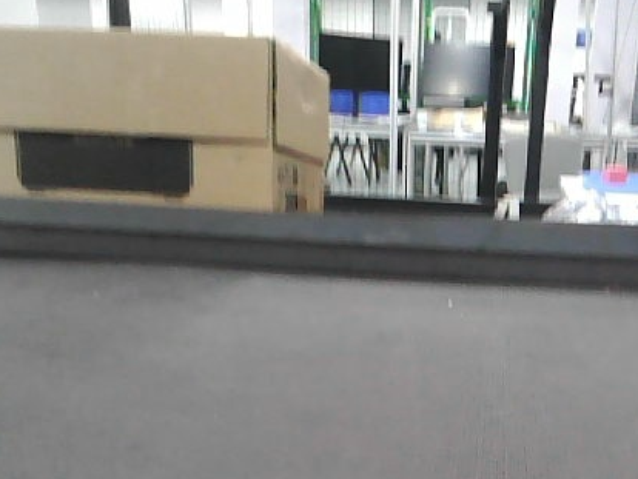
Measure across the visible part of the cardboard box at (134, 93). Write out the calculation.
True size ≈ 21.2 cm
Edge pixels: (129, 201), (138, 34)
Apparent size = √((138 - 129)² + (201 - 34)²) = 167 px
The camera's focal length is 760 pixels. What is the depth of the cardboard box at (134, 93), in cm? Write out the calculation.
Depth = focal length × true size / apparent size = 760 × 21.2 / 167 = 96.5 cm
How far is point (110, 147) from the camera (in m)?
1.010
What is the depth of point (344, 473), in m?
0.496
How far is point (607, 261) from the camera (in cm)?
95.6
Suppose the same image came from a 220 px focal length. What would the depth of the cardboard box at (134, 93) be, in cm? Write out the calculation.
Depth = focal length × true size / apparent size = 220 × 21.2 / 167 = 27.9 cm
